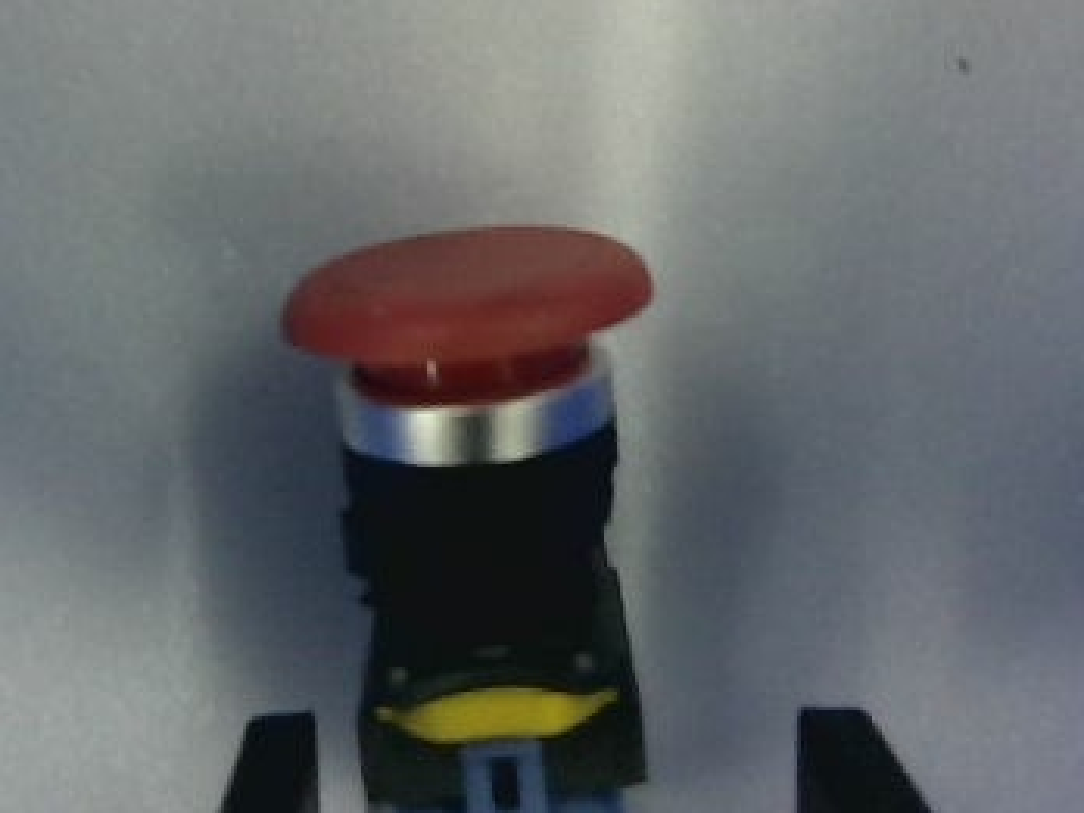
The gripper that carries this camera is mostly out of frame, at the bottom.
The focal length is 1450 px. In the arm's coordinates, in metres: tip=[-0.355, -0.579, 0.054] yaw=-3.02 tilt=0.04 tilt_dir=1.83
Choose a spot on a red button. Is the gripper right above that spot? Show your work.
Red button: at (487, 313)
Where the gripper would land: (555, 789)
Offset right in the image ≈ -0.006 m
Offset up in the image ≈ 0.054 m
Image right, in the arm's axes = (cos(yaw), sin(yaw)) = (cos(-3.02), sin(-3.02)) = (-0.993, -0.121)
Image up, in the arm's axes = (-sin(yaw), cos(yaw)) = (0.121, -0.993)
Move = offset right × image right + offset up × image up = -0.006 × (-0.993, -0.121) + 0.054 × (0.121, -0.993) = (0.012, -0.053) m
New position = tip + move = (-0.355, -0.579) + (0.012, -0.053) = (-0.343, -0.632) m
Length of the move = √(0.012² + (-0.053)²) = 0.054 m
Lined up (within 0.02 m)? 0.054 ≥ 0.02, so no
